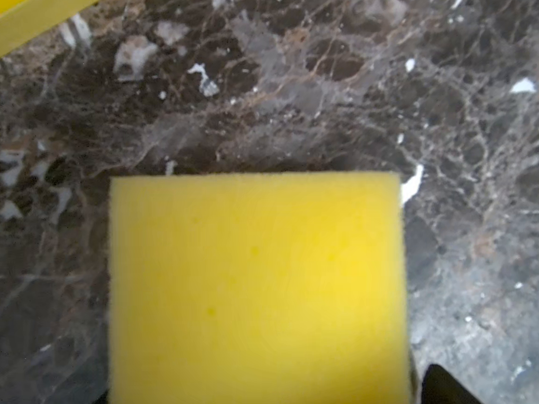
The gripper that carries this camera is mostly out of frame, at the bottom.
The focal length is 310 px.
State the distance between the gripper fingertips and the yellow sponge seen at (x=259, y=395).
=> 1.2 in
